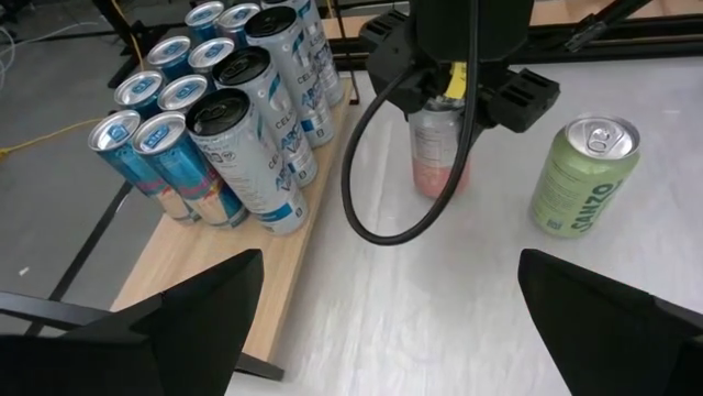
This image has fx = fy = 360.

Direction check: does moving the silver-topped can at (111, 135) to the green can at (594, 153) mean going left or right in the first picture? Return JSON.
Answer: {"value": "right"}
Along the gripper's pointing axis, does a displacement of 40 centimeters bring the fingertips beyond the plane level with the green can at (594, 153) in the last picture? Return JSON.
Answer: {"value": true}
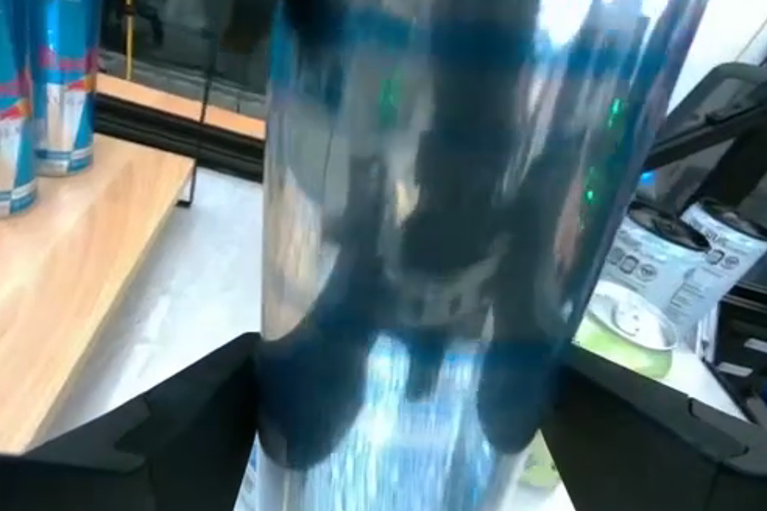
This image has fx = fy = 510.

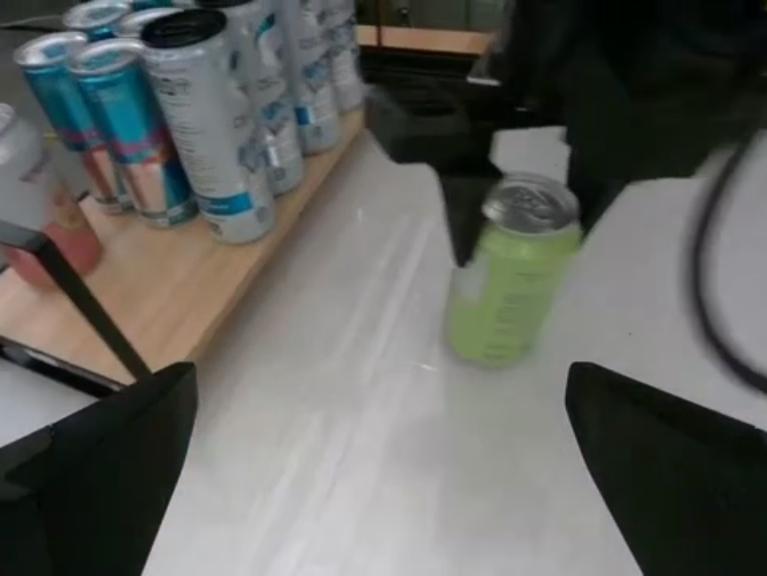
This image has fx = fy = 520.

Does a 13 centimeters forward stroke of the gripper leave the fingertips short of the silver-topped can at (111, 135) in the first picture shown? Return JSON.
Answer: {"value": true}
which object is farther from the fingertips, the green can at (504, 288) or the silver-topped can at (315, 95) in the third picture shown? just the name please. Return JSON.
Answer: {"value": "silver-topped can"}
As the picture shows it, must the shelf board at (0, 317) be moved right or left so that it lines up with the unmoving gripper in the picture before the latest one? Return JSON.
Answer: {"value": "right"}
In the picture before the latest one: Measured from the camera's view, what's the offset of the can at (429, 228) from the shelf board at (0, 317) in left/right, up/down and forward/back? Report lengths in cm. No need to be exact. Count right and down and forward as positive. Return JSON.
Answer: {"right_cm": 17, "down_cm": -3, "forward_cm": -17}
